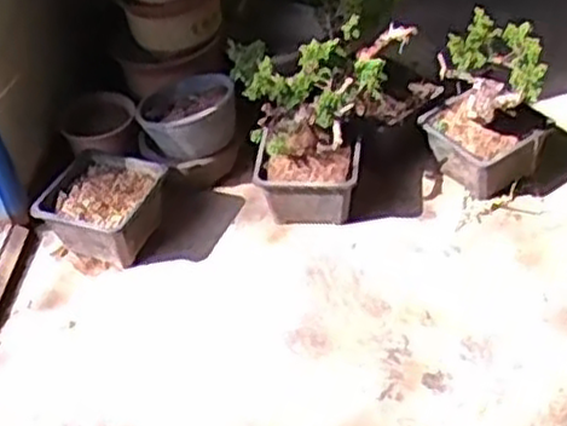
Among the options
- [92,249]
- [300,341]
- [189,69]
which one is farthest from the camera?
[189,69]

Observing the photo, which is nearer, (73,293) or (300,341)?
(300,341)

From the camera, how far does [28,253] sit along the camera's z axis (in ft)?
4.689

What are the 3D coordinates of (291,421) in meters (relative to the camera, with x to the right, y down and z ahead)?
(0.011, 0.278, 1.130)

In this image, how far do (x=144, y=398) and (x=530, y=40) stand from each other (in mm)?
776

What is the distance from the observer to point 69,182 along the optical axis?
1.389 metres

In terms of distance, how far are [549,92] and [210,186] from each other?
66.3cm

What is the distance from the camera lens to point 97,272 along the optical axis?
1.369 m

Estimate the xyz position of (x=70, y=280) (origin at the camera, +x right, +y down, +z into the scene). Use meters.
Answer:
(-0.348, 0.110, 1.376)

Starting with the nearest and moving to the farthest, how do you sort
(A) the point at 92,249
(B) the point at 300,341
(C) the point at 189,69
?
(B) the point at 300,341 < (A) the point at 92,249 < (C) the point at 189,69

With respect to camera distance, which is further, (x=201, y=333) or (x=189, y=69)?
(x=189, y=69)

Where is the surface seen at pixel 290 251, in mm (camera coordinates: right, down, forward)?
(12, 61, 1355)

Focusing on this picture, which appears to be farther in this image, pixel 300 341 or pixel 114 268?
pixel 114 268

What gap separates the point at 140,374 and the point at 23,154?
1.662ft

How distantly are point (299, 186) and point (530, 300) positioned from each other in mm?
388

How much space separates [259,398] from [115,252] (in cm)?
35.3

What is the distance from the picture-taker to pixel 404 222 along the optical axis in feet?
4.494

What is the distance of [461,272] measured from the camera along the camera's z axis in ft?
4.281

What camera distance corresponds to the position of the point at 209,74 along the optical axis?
1517 mm

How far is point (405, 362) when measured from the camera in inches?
46.01

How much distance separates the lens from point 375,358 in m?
1.174

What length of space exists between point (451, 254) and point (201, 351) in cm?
42.7

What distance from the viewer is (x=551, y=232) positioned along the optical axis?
134.9cm
